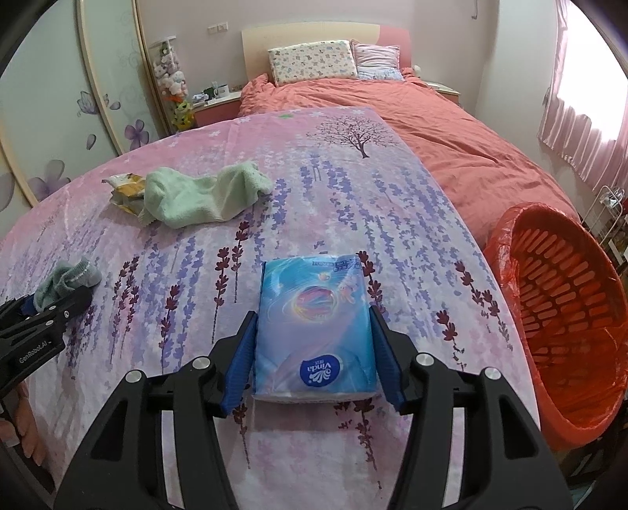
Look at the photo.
the surface at [400, 338] z-depth: 3.5 inches
d_depth(the surface at [387, 249], the surface at [244, 374]): 2.9 inches
the surface at [371, 241] distance from lens: 6.4 inches
less depth (the surface at [273, 452] vs the surface at [132, 365]): the surface at [273, 452]
